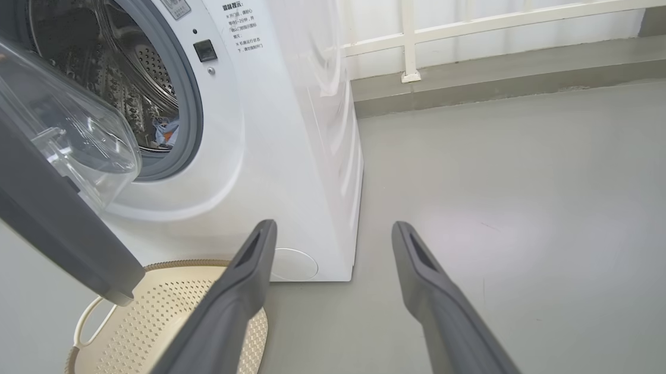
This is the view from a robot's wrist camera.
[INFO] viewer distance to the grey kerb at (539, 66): 100 centimetres
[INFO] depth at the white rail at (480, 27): 101 centimetres
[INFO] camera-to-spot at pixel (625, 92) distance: 89 centimetres
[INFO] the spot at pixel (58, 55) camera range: 47 centimetres
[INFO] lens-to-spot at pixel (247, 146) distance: 38 centimetres
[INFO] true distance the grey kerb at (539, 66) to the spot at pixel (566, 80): 10 centimetres
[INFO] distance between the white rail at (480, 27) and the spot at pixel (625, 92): 49 centimetres
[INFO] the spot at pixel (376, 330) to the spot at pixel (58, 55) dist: 73 centimetres
